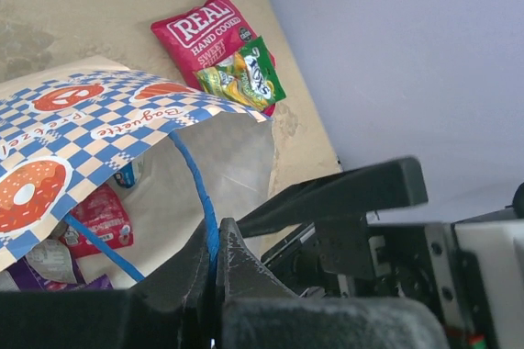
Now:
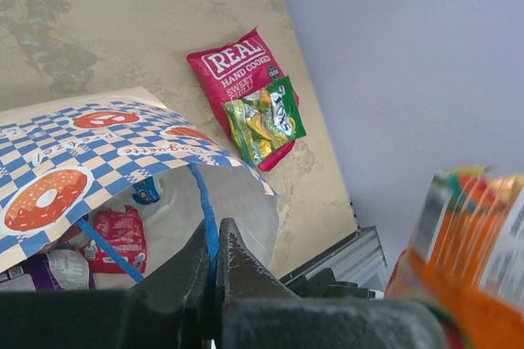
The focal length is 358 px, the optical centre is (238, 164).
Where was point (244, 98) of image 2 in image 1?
[217, 65]
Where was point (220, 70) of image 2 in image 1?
[188, 37]
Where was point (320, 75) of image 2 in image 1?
[295, 33]
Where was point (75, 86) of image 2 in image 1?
[33, 71]
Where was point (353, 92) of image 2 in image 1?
[331, 47]
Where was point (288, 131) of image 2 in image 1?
[267, 95]
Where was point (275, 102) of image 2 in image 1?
[250, 65]
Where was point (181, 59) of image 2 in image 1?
[145, 29]
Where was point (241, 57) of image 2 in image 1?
[209, 21]
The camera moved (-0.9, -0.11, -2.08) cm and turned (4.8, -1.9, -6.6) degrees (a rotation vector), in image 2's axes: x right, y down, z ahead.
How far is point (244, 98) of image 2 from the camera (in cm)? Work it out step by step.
Match in image 1: (217, 65)
Lens distortion: small
With the camera's turn undone = (217, 65) rotated by (-4.8, 1.9, 6.6) degrees = (239, 96)
Shift in x = 239 - 244 = -5 px, too small to triangulate
Depth ≈ 62.3 cm
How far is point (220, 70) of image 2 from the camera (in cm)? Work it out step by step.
Match in image 1: (188, 37)
Lens distortion: small
With the camera's turn undone = (188, 37) rotated by (-4.8, 1.9, 6.6) degrees = (214, 66)
Shift in x = 214 - 220 = -6 px, too small to triangulate
Depth ≈ 60.9 cm
